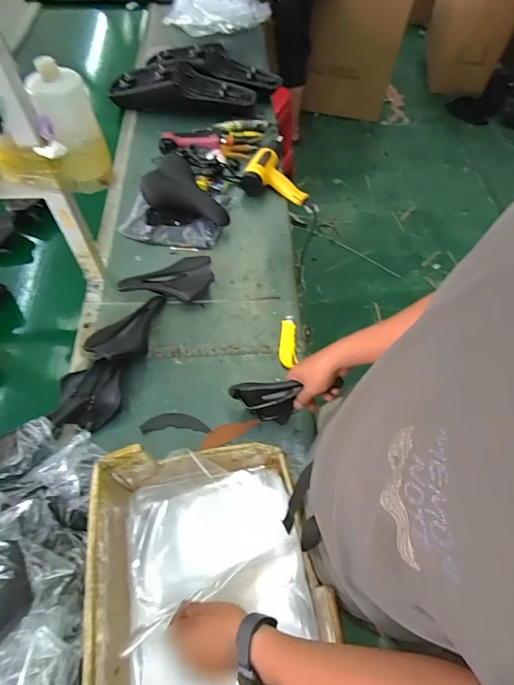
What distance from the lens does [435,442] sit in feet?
0.79

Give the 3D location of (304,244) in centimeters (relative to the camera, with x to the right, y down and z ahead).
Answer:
(24.1, -49.3, 196.0)

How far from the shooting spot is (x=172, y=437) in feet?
2.61

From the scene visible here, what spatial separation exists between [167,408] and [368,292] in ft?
4.23

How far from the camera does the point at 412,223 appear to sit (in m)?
2.07

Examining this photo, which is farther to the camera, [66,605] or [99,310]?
[99,310]

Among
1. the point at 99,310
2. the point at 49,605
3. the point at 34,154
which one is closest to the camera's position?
the point at 49,605

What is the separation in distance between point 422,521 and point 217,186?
1.10m

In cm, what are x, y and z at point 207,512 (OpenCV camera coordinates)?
(-9.1, 31.2, 71.3)

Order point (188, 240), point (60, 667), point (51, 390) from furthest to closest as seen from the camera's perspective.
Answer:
point (51, 390) > point (188, 240) > point (60, 667)

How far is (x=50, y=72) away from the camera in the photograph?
666 millimetres

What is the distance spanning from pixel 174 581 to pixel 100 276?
700 mm

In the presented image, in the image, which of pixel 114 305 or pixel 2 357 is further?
pixel 2 357

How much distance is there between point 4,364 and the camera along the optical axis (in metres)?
1.35

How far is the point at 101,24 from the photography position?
2071mm

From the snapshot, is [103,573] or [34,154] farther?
[34,154]

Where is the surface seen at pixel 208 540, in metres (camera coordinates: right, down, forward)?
(-0.087, 0.354, 0.696)

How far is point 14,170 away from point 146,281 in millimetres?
341

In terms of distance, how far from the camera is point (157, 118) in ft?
4.47

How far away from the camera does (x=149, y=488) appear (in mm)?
729

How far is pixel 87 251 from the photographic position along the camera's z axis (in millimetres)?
916

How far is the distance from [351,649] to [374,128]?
8.864ft

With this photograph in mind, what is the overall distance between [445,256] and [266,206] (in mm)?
1194
